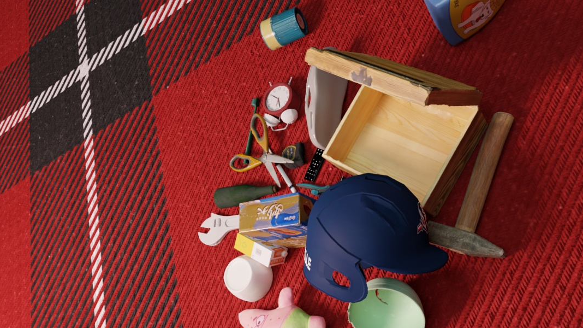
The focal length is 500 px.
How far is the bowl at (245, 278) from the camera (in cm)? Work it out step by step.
Edge pixels: (225, 268), (269, 290)
Actual size parallel to the image plane ≈ 11.7 cm
Size in pixels = √((269 − 225)² + (290 − 268)²) = 49 px
Depth = focal length × actual size / size in pixels = 500 × 11.7 / 49 = 119.4 cm
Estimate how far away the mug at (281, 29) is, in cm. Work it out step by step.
Edge pixels: (262, 38), (305, 19)
Actual size parallel to the image plane ≈ 12.7 cm
Size in pixels = √((305 − 262)² + (38 − 19)²) = 47 px
Depth = focal length × actual size / size in pixels = 500 × 12.7 / 47 = 135.1 cm
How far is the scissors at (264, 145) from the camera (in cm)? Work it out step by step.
Edge pixels: (260, 114), (233, 170)
Actual size parallel to the image plane ≈ 15.7 cm
Size in pixels = √((260 − 233)² + (170 − 114)²) = 62 px
Depth = focal length × actual size / size in pixels = 500 × 15.7 / 62 = 126.6 cm
